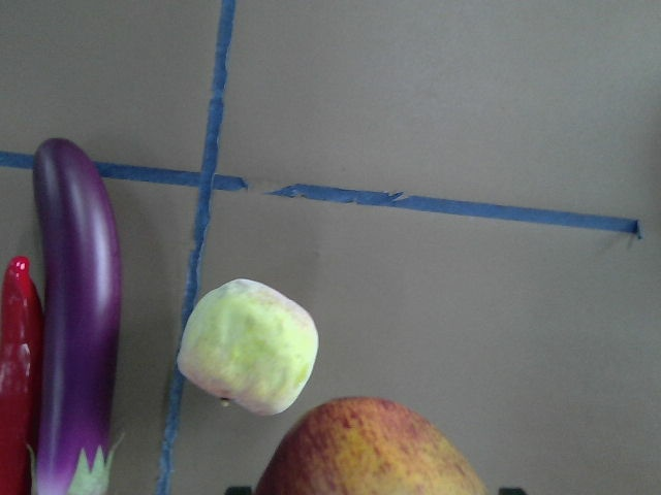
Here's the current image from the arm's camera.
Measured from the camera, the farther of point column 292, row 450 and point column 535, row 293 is point column 535, row 293.
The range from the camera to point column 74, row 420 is 27.2 centimetres.
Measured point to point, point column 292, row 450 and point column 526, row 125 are 28.1 centimetres apart.
